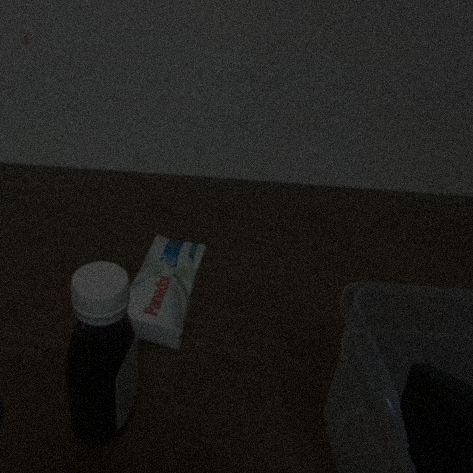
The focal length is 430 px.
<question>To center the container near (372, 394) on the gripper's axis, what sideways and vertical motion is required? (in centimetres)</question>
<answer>Right 8.0 centimetres, then down 7.1 centimetres.</answer>
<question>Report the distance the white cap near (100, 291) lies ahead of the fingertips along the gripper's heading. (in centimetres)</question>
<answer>10.8 centimetres.</answer>
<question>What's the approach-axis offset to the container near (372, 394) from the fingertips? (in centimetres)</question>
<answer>6.5 centimetres.</answer>
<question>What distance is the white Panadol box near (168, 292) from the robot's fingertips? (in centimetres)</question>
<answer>25.1 centimetres.</answer>
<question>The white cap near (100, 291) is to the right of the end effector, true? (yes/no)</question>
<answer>No.</answer>
